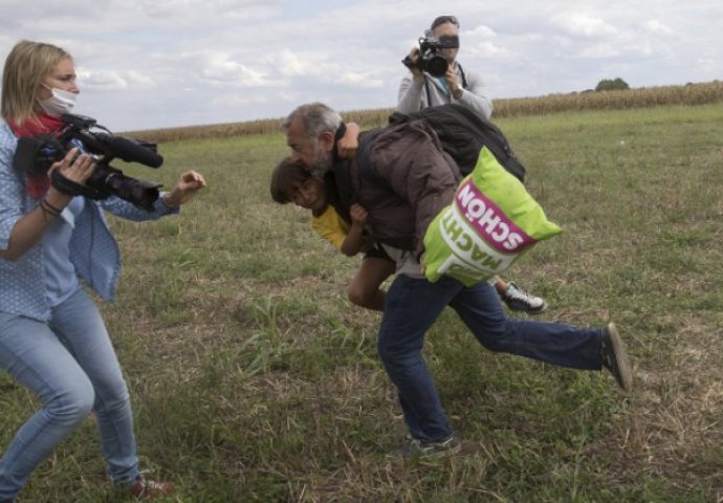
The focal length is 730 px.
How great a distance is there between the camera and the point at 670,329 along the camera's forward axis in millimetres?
4176

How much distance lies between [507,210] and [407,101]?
2.16m

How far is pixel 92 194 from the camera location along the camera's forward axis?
2.42 m

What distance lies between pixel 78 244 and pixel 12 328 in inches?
17.6

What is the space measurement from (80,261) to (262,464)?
1174 millimetres

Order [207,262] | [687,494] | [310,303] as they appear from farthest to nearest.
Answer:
[207,262] → [310,303] → [687,494]

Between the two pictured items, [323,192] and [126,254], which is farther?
[126,254]

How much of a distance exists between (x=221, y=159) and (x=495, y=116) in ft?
50.7

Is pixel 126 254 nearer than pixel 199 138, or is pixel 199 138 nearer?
pixel 126 254

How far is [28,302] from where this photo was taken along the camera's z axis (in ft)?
8.59

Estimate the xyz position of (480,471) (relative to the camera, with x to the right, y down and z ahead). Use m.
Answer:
(0.47, 0.88, 2.93)

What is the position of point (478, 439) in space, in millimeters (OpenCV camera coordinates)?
(518, 835, 3258)

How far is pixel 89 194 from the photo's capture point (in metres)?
2.41

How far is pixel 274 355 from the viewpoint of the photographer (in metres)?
4.30

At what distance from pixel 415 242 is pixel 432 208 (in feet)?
0.92

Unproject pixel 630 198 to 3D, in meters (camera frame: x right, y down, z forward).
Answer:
(2.82, -0.55, 7.69)

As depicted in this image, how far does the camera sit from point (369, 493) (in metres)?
2.95

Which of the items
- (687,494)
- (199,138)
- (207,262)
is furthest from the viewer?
(199,138)

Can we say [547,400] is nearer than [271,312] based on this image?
Yes

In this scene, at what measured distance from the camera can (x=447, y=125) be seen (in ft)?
9.29

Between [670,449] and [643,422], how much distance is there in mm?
201

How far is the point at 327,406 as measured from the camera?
12.3 feet

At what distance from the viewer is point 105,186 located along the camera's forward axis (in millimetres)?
2428
